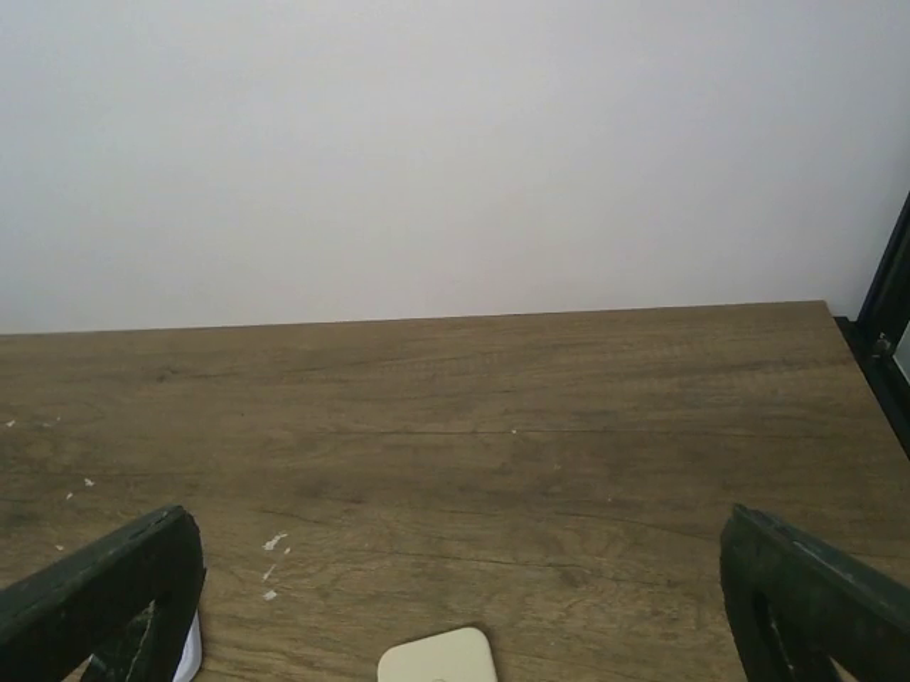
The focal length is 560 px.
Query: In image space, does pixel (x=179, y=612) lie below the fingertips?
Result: yes
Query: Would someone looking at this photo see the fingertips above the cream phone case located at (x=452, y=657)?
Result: yes
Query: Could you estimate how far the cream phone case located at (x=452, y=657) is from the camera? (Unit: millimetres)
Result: 363 mm
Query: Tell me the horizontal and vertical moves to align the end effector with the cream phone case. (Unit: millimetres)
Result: left by 4 mm, then down by 271 mm
